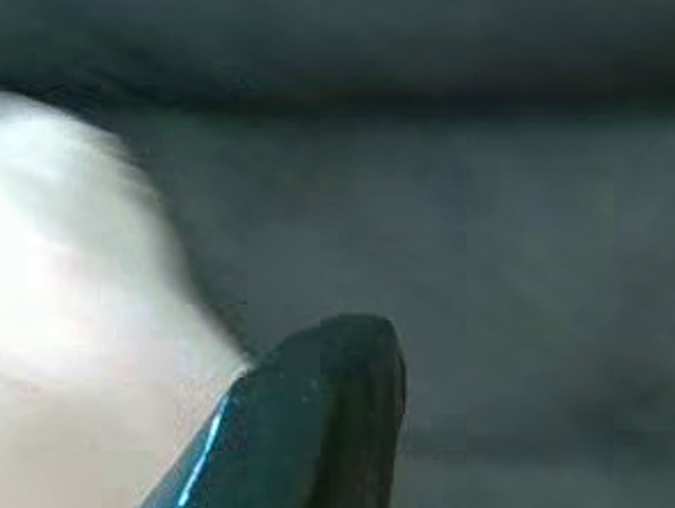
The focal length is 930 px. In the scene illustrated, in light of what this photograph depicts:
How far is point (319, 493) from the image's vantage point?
6.2cm

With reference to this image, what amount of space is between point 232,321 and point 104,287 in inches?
3.36

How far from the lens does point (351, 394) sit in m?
0.073

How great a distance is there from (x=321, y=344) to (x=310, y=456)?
0.058 feet

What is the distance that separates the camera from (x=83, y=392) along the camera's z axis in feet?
1.383

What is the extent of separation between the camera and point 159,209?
21.31 inches

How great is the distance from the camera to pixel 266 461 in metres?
0.065

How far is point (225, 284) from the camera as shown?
529 mm

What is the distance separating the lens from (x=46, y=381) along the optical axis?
0.411 m

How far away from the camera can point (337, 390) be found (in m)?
0.073

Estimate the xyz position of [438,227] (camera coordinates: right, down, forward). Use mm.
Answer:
(54, -14, 487)

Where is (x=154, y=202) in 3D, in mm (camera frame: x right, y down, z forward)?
(-102, -28, 542)

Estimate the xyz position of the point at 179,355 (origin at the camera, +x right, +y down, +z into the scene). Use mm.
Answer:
(-79, 52, 478)

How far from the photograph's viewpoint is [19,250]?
17.85 inches
